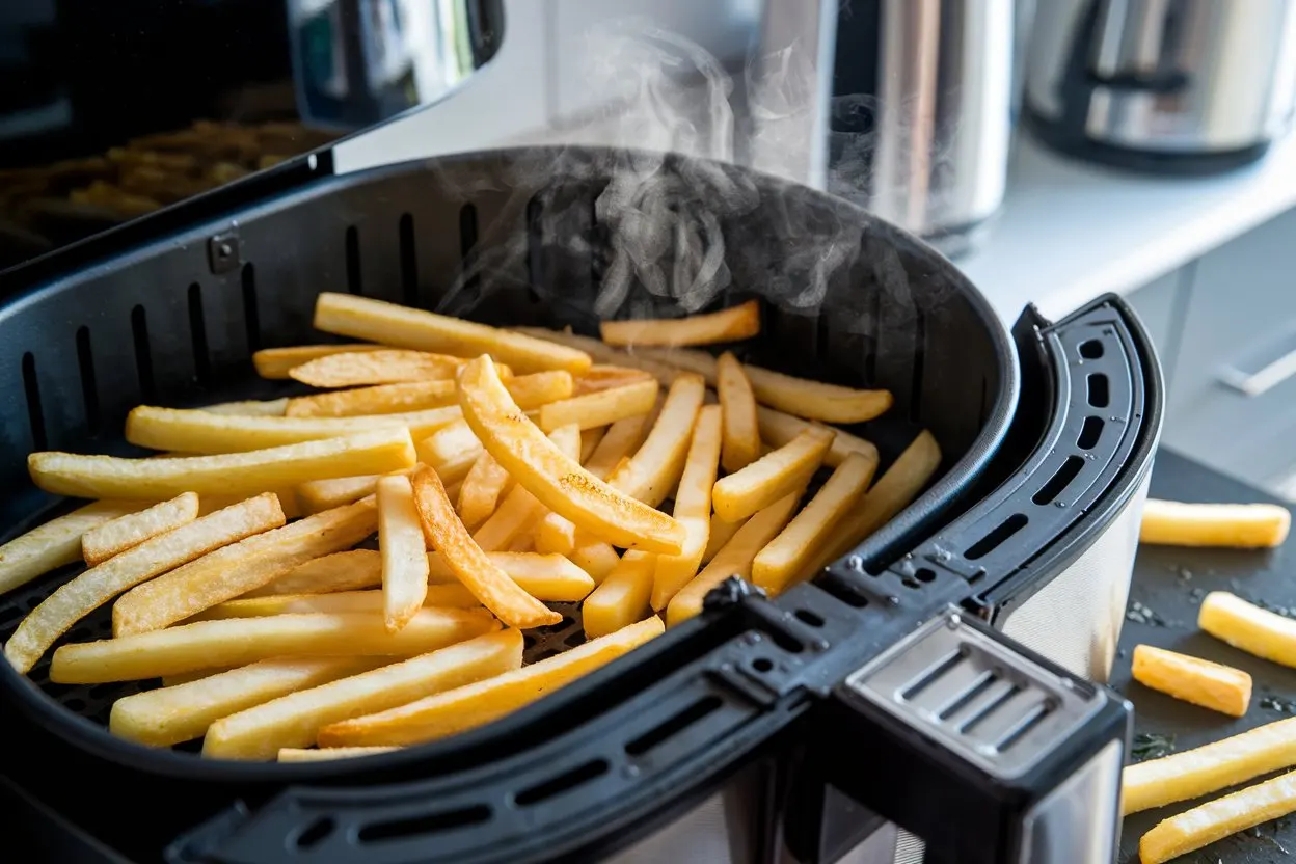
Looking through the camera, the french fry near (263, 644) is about 0.403 metres away.
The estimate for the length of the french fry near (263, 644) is 0.085 metres.
